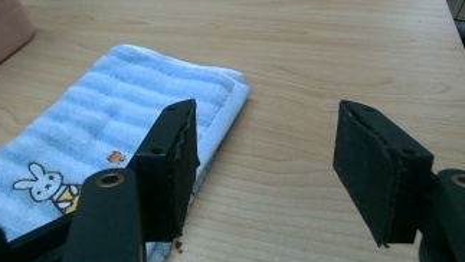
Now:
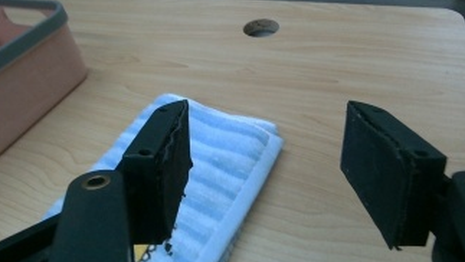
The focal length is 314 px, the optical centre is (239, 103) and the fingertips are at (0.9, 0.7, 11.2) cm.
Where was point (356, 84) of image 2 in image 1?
[327, 34]
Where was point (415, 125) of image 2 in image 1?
[388, 71]
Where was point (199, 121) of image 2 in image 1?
[157, 71]
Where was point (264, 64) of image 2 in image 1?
[230, 18]
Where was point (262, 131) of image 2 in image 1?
[227, 78]
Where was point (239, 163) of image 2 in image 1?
[201, 110]
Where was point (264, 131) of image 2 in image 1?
[228, 78]
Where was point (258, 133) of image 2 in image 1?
[222, 79]
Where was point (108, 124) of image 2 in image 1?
[57, 82]
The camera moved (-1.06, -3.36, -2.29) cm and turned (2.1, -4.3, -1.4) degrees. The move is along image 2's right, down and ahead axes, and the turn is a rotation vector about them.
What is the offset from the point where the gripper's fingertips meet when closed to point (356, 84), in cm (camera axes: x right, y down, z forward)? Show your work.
Same point in image 1: (327, 34)
Lens distortion: small
Corrected for the turn = (327, 34) rotated by (-2.1, 4.3, 1.4) degrees = (354, 47)
Disparity in y = 47 - 84 = -37 px
Pixels from centre = 47 - 103 = -56 px
Depth = (focal length · move down - pixels from centre · move ahead) / disparity = (314 · (-3.36) - (-56) · (-2.29)) / (-37) = (-1055.04 - 128.24) / (-37) = -1183.28 / (-37) = 32.0 cm
Right of the camera = (x - centre x) · depth / focal length = (356 - 239) · 32.0 / 314 = 11.9 cm
Down from the camera = (y - centre y) · depth / focal length = (84 - 103) · 32.0 / 314 = -1.9 cm
Offset = (right, down, depth) - fingertips = (11.9, -1.9, 32.0) - (0.9, 0.7, 11.2) = (11.0, -2.6, 20.8) cm
Between the fingers? no
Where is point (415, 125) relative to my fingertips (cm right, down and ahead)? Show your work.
Same point in image 1: (388, 71)
Lens distortion: small
Corrected for the turn = (388, 71) rotated by (-2.1, 4.3, 1.4) degrees = (418, 86)
Disparity in y = 86 - 125 = -39 px
Pixels from centre = 86 - 103 = -17 px
Depth = (focal length · move down - pixels from centre · move ahead) / disparity = (314 · (-3.36) - (-17) · (-2.29)) / (-39) = (-1055.04 - 38.93) / (-39) = -1093.97 / (-39) = 28.1 cm
Right of the camera ≈ 15.8 cm
Down from the camera ≈ 2.1 cm
Offset = (right, down, depth) - fingertips = (15.8, 2.1, 28.1) - (0.9, 0.7, 11.2) = (14.9, 1.4, 16.9) cm
Between the fingers? no
